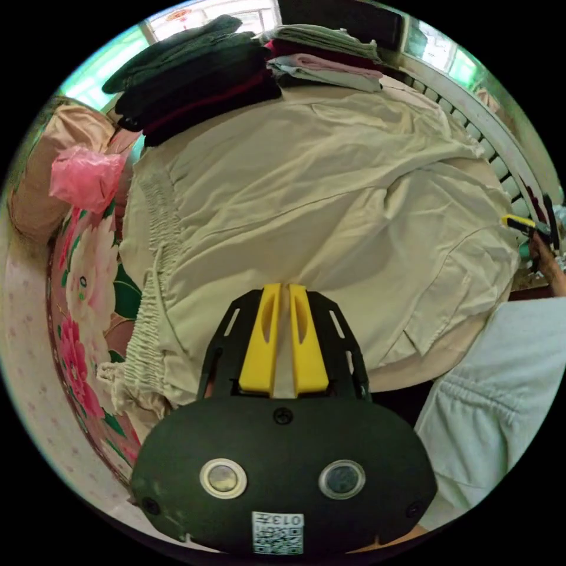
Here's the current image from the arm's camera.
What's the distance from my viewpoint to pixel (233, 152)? 20.1cm
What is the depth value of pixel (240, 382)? 6.1cm
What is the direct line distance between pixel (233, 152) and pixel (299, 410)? 30.6cm
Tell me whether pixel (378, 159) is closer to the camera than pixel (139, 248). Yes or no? Yes
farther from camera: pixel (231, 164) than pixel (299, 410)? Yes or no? Yes
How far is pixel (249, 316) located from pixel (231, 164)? 22.6cm
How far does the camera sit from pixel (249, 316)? 9.4cm
